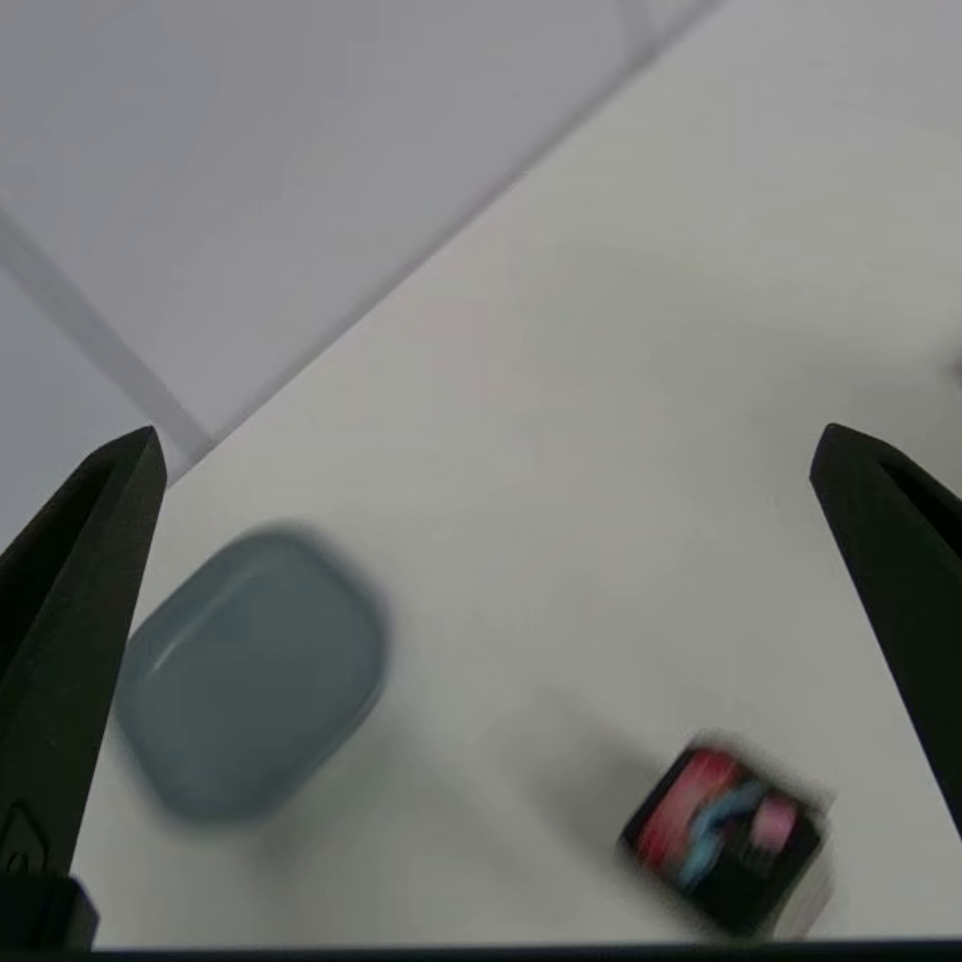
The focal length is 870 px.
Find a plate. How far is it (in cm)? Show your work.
Position in the image: (247, 674)
Endpoints: (146, 780), (354, 572)
Size in pixels = √((354 − 146)² + (780 − 572)²) = 294 px
Real size ≈ 14.1 cm
Distance from the camera = focal length × real size / size in pixels = 870 × 14.1 / 294 = 41.7 cm
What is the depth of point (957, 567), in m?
0.089
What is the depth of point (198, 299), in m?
0.493
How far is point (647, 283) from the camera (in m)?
0.476
